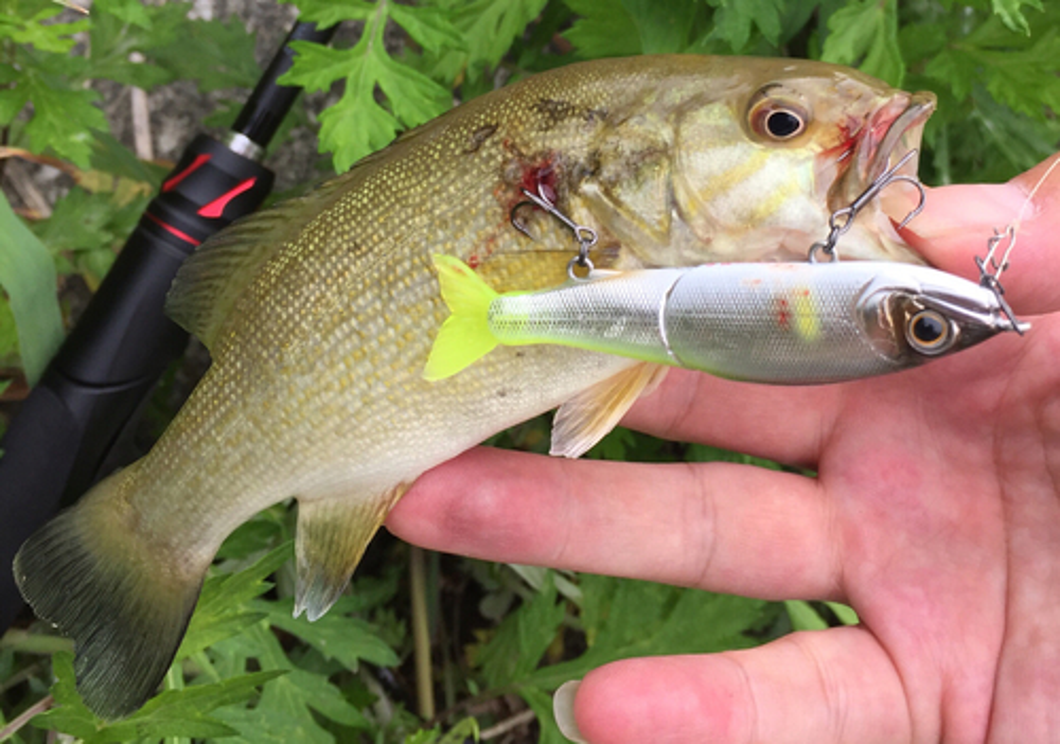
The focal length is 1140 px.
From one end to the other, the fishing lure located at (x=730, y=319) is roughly 91 mm.
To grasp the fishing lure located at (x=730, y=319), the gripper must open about 18 mm.
